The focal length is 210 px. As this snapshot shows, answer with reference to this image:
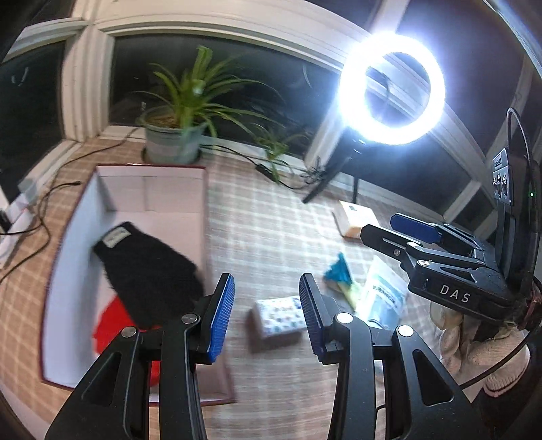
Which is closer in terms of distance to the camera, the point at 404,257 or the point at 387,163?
the point at 404,257

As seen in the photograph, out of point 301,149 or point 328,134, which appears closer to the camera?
point 328,134

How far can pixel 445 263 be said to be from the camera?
10.1cm

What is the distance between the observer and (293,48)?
1.122ft

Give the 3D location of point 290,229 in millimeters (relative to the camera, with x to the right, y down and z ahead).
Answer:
(46, 8, 429)

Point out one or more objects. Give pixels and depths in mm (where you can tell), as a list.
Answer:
- small printed tissue pack (278, 315): 263 mm
- checked tablecloth (271, 230): 412 mm
- black knit glove (149, 271): 215 mm
- open box (68, 237)

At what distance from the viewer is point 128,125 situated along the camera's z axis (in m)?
0.474

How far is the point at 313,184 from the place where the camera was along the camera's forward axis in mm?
580

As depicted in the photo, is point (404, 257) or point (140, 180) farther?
point (140, 180)

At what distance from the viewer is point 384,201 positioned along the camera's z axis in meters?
0.682

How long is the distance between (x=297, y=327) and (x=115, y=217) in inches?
13.81

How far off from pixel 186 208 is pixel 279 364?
0.298 meters

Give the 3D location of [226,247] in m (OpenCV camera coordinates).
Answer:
(-0.070, 0.036, 0.351)

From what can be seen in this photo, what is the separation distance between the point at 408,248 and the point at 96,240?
401 millimetres

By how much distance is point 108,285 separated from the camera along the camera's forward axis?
8.91 inches

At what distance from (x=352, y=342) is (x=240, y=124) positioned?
1.457ft

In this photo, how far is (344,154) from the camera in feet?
1.505

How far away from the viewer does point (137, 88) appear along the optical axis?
398 mm
